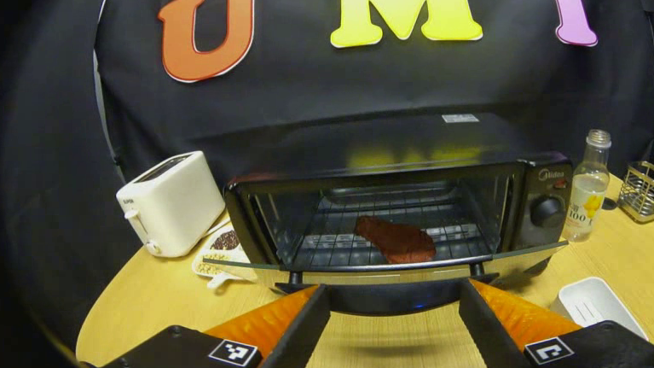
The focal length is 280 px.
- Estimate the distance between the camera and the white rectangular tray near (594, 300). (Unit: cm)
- 16.0 centimeters
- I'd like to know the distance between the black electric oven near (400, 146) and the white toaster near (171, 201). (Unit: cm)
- 40.3 centimeters
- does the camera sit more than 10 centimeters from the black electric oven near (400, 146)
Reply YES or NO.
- YES
